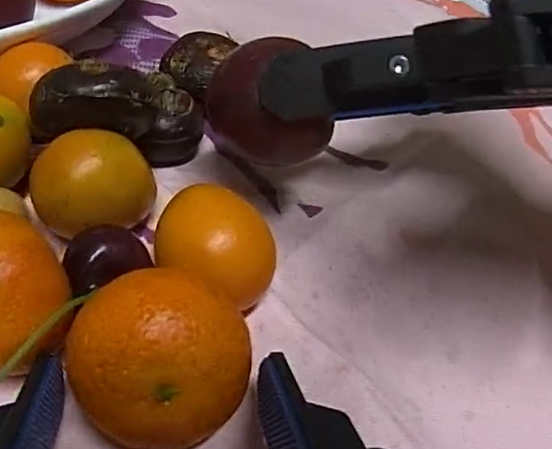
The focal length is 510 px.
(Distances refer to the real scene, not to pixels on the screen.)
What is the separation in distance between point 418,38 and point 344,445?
0.091m

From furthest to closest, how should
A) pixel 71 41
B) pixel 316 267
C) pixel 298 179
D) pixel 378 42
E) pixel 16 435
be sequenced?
1. pixel 71 41
2. pixel 298 179
3. pixel 316 267
4. pixel 378 42
5. pixel 16 435

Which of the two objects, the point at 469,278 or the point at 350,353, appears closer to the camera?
the point at 350,353

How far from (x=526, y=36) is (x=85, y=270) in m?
0.118

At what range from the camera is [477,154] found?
0.249m

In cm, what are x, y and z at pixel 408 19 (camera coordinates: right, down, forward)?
(10.2, -14.6, 33.9)

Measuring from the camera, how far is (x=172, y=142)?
0.180 m

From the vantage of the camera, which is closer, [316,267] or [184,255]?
[184,255]

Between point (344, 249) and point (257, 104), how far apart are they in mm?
66

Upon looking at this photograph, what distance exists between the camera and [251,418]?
131mm

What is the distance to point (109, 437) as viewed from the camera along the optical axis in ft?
0.385

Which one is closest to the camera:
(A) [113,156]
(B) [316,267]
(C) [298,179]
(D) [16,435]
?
(D) [16,435]

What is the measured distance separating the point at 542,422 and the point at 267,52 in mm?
156

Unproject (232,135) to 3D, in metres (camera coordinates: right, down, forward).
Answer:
(-0.013, -0.027, 0.150)

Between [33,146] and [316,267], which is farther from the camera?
[316,267]

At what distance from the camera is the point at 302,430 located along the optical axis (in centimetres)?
8.7

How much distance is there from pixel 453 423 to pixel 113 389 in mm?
109

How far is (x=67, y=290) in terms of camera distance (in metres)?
0.113

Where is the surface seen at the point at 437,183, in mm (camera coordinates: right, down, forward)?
(75, -19, 224)

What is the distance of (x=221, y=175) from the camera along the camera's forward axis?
0.635 ft

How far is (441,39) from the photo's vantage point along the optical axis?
10.8 centimetres

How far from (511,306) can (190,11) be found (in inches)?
8.91

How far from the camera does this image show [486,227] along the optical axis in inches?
8.40
